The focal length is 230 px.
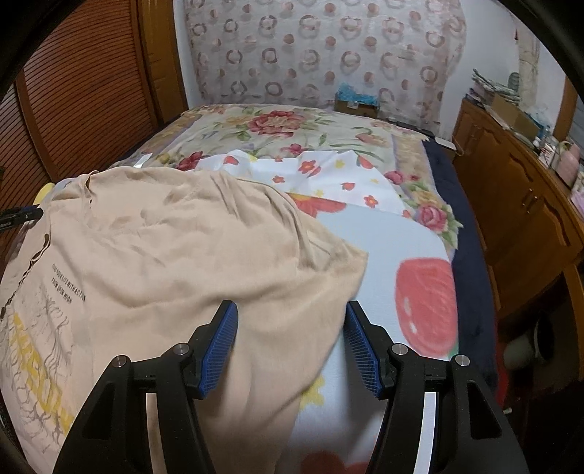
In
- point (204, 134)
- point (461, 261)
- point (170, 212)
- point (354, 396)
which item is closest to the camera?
point (354, 396)

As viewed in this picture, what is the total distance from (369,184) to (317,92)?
4.738 feet

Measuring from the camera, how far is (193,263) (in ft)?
0.456

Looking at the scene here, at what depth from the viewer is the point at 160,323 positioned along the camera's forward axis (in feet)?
0.372

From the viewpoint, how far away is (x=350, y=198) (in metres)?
0.458

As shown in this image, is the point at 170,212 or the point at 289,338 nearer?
the point at 289,338

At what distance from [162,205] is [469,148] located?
180.1 centimetres

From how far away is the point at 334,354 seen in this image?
4.31 inches

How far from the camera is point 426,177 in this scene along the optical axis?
64.9 centimetres

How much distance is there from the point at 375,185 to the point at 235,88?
68.99 inches

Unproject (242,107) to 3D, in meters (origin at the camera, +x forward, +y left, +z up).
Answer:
(1.049, 0.270, 0.772)

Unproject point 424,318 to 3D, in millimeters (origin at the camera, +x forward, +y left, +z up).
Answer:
(113, -75, -38)

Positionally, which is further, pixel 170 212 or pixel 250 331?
pixel 170 212

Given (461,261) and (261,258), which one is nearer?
(261,258)

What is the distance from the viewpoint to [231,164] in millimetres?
444

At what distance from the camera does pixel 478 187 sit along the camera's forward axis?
3.528 ft

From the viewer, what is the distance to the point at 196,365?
7.0 centimetres

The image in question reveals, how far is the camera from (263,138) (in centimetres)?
78.2

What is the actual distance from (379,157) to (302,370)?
0.771m

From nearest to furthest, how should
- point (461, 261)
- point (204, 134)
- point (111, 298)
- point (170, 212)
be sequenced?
1. point (111, 298)
2. point (170, 212)
3. point (461, 261)
4. point (204, 134)

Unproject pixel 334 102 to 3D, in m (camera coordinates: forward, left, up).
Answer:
(1.487, -0.313, 1.136)

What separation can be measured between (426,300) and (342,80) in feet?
5.872

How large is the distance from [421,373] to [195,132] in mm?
1075
